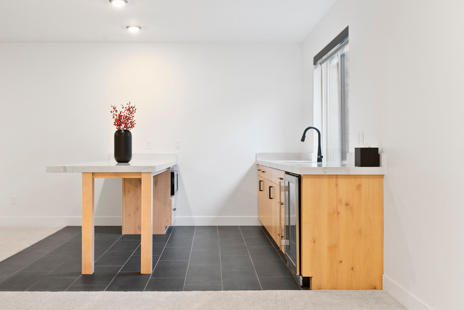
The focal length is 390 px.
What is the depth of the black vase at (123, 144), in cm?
342.4
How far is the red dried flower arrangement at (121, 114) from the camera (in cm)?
359.0
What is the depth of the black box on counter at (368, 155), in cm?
256.4
